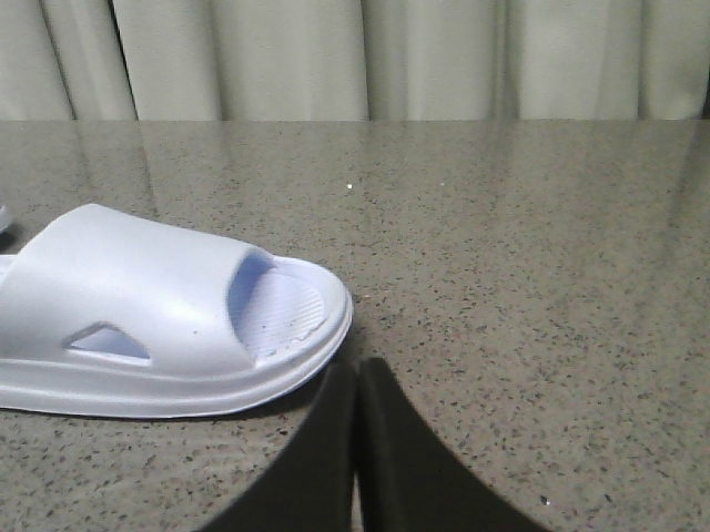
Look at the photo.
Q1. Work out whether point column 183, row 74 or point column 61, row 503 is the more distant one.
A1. Point column 183, row 74

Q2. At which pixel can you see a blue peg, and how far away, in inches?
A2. Not visible

